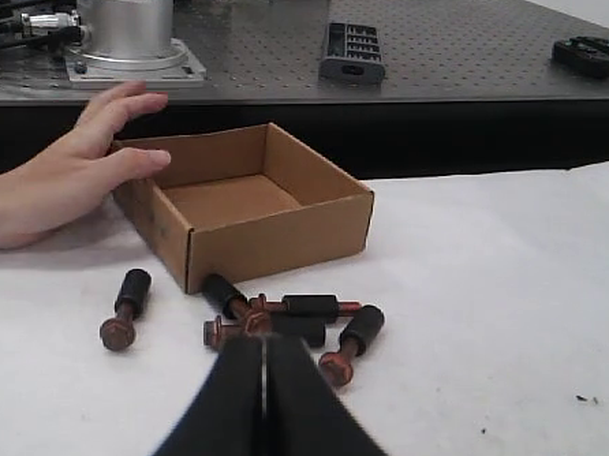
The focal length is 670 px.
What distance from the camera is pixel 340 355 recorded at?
37.7 cm

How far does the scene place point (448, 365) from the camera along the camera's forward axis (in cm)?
40.6

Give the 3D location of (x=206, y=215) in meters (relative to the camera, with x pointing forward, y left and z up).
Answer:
(0.513, 0.075, 0.010)

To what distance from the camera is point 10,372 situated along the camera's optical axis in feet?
1.16

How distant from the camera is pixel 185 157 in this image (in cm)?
53.7

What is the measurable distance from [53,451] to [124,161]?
196 mm

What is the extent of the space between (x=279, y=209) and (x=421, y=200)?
14.0 centimetres

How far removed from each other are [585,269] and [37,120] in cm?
45.0

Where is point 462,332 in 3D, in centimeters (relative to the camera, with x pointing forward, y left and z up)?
(43.7, -9.9, -6.6)

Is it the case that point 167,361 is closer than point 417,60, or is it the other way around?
point 167,361

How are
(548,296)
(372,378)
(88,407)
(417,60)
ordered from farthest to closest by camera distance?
(417,60), (548,296), (372,378), (88,407)

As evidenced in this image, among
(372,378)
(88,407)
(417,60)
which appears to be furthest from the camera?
(417,60)

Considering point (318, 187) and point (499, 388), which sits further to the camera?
point (318, 187)

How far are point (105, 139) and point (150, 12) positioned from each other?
0.635ft

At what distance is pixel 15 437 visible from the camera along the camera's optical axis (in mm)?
316

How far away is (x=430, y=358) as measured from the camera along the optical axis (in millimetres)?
409

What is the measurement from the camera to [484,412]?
1.232ft

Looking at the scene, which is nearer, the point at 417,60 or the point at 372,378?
the point at 372,378

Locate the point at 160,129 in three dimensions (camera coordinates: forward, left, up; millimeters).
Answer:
(589, 128, 88)

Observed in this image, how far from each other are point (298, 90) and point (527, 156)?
0.27 m

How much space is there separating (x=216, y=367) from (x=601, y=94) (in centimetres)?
75.0

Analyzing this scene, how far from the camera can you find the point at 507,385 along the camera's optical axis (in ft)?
1.30

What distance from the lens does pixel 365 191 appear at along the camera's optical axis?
482mm
